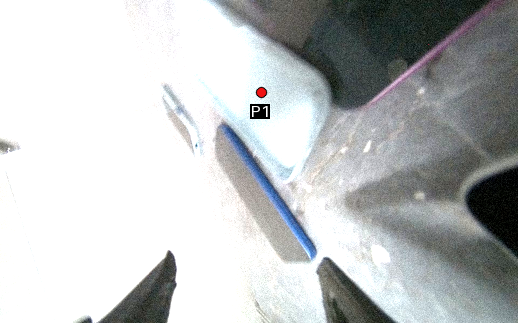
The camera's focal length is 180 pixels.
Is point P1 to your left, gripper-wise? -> No
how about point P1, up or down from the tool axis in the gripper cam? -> Up
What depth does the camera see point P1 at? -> 12.7cm
